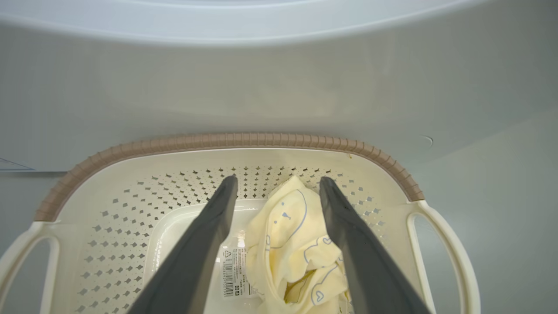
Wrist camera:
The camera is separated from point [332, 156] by 185mm.
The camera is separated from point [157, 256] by 245mm.
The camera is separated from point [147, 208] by 216mm.
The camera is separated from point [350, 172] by 192mm.
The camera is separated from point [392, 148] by 227mm.
